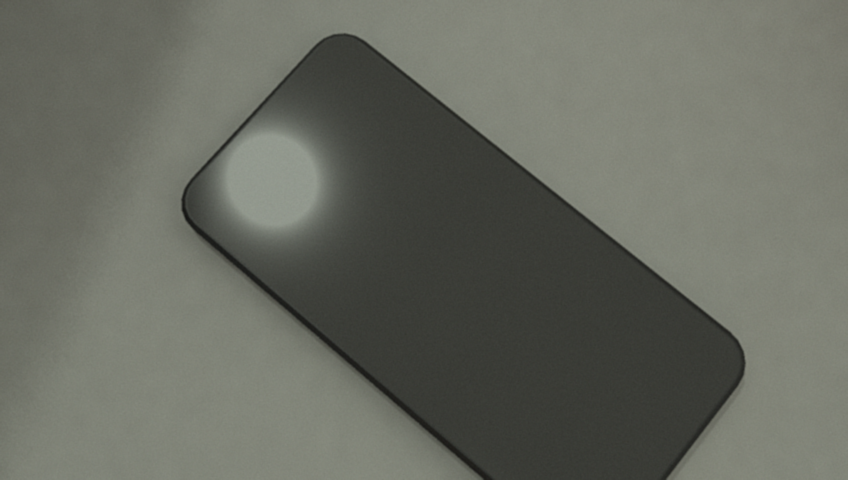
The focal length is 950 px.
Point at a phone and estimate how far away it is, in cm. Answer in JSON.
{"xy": [459, 278], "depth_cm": 24.9}
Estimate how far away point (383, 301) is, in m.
0.25
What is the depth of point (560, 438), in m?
0.24
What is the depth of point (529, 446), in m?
0.24
